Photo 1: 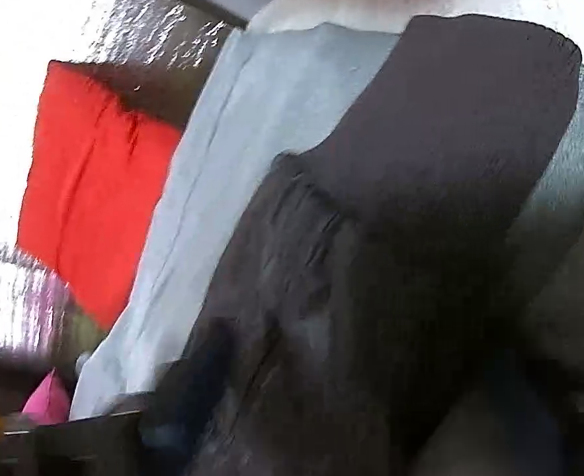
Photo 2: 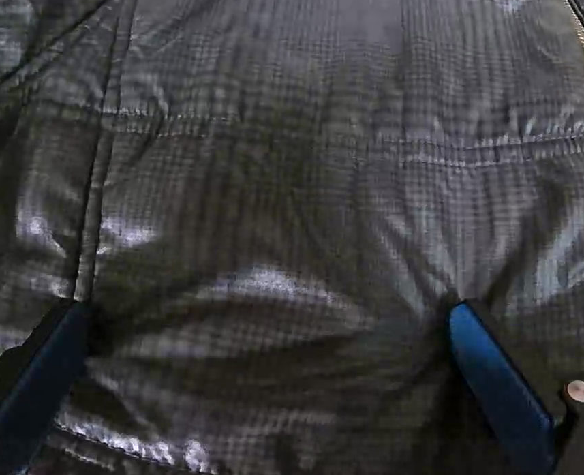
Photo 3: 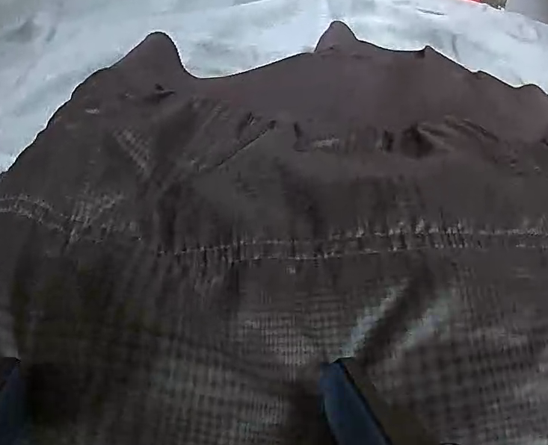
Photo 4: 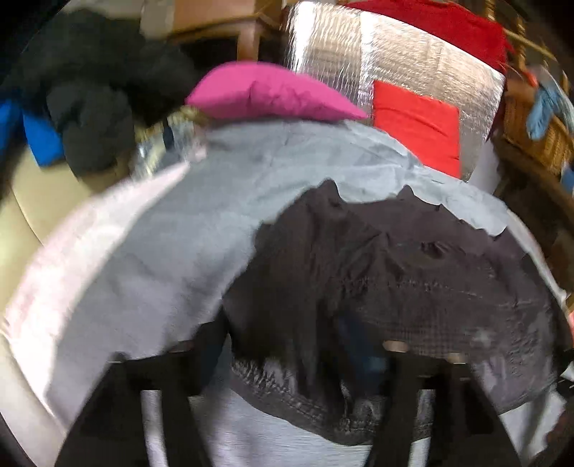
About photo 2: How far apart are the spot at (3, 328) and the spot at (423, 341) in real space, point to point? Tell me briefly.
Roughly 4.6in in a straight line.

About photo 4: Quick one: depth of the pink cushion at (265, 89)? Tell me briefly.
Depth: 14.0in.

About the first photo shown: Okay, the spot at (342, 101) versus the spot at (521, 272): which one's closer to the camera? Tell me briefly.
Closer: the spot at (521, 272)

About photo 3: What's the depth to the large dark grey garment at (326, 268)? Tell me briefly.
About 5.6in from the camera.

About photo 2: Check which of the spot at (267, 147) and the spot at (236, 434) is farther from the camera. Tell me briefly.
That's the spot at (267, 147).

